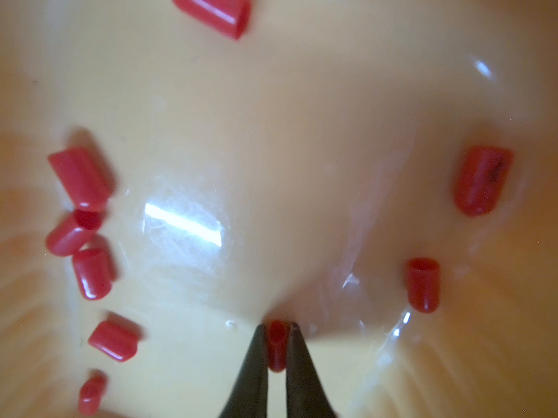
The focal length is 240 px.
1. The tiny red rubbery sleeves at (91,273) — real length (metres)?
It's 0.018 metres long.
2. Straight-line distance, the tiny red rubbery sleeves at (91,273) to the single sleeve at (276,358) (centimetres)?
Approximately 7.2 centimetres.
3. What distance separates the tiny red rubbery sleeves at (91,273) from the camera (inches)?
The camera is 3.2 inches from the tiny red rubbery sleeves at (91,273).
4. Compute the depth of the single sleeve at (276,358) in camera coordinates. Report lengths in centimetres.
About 8.8 centimetres.
